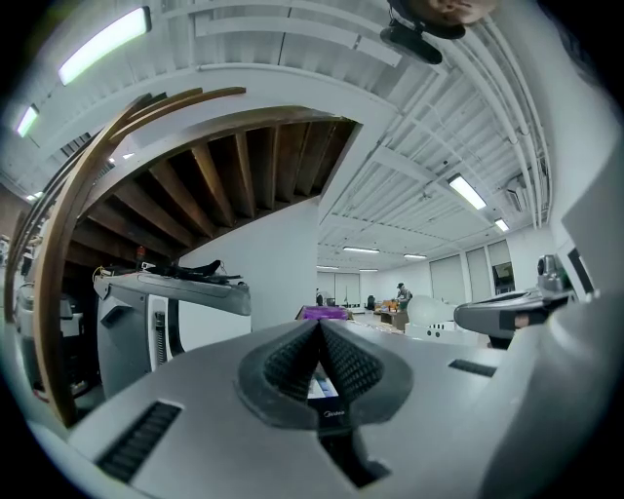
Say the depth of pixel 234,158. 891 mm.
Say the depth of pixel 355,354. 69 mm.
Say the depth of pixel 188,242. 1401 mm.
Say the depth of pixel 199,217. 1213 mm.
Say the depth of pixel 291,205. 1975 mm.
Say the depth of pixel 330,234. 3826 mm.
